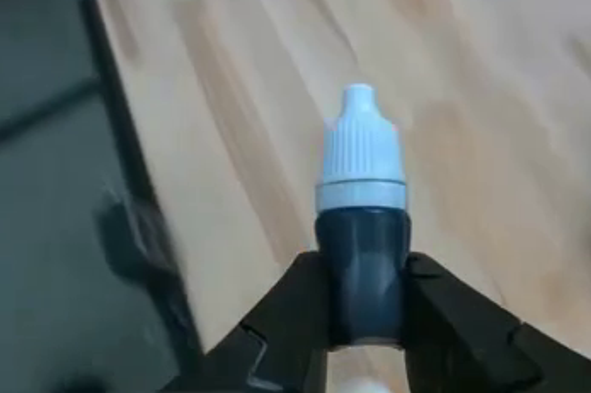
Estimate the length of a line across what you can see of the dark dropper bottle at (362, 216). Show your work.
Real size ≈ 1.6 cm
Edges: (317, 216), (409, 216)
Size in pixels = 409 - 317 = 92 px
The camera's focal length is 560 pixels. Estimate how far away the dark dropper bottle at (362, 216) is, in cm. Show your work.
Distance = focal length · real size / size in pixels = 560 · 1.6 / 92 = 9.7 cm
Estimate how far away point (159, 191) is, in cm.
42.4
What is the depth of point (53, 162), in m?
1.58
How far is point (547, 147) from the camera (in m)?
0.37
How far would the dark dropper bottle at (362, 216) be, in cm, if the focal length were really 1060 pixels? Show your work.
Distance = focal length · real size / size in pixels = 1060 · 1.6 / 92 = 18.4 cm
